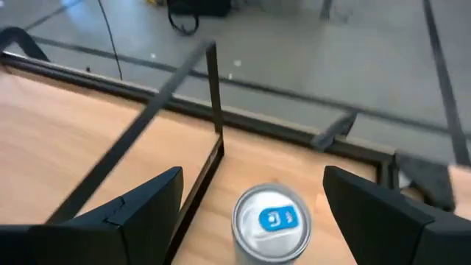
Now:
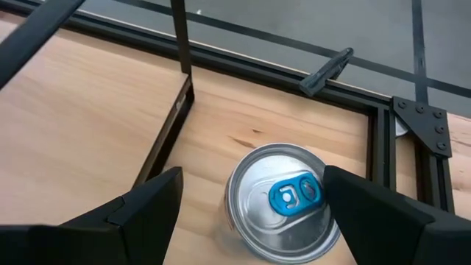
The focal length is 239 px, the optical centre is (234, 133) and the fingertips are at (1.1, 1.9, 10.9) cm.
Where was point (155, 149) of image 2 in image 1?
[192, 192]
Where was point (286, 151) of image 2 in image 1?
[278, 189]
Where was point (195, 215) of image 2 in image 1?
[220, 249]
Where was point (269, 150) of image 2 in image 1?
[266, 187]
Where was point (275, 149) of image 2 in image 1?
[270, 187]
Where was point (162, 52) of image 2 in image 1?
[200, 116]
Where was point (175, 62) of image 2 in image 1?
[210, 123]
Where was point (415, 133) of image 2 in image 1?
[418, 184]
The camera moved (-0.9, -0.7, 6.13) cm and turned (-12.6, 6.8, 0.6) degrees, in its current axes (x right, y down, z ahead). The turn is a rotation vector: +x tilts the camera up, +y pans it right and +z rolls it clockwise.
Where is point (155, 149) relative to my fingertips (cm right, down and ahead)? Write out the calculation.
In image 1: (192, 192)
Lens distortion: small
With the camera's turn undone = (192, 192) rotated by (12.6, -6.8, -0.6) degrees = (164, 140)
Shift in x = 164 - 155 = 9 px, too small to triangulate
Estimated depth ≈ 21.1 cm
Right of the camera = (x - centre x) · depth / focal length = (155 - 234) · 21.1 / 239 = -7.0 cm
Down from the camera = (y - centre y) · depth / focal length = (149 - 133) · 21.1 / 239 = 1.4 cm
Offset = (right, down, depth) - fingertips = (-7.0, 1.4, 21.1) - (1.1, 1.9, 10.9) = (-8.1, -0.5, 10.2) cm
Would closing now pinch that exact spot? no
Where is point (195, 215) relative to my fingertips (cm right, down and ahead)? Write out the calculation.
In image 1: (220, 249)
Lens distortion: small
With the camera's turn undone = (220, 249) rotated by (12.6, -6.8, -0.6) degrees = (194, 191)
Shift in y = 191 - 215 = -24 px
Pixels from centre = 191 - 133 = 58 px
Depth = (focal length · move down - pixels from centre · move ahead) / shift = (239 · (-0.7) - 58 · 6.13) / (-24) = (-167.3 - 355.54) / (-24) = -522.84 / (-24) = 21.8 cm
Right of the camera = (x - centre x) · depth / focal length = (195 - 234) · 21.8 / 239 = -3.6 cm
Down from the camera = (y - centre y) · depth / focal length = (215 - 133) · 21.8 / 239 = 7.5 cm
Offset = (right, down, depth) - fingertips = (-3.6, 7.5, 21.8) - (1.1, 1.9, 10.9) = (-4.7, 5.6, 10.9) cm
Would closing now pinch that exact spot? no
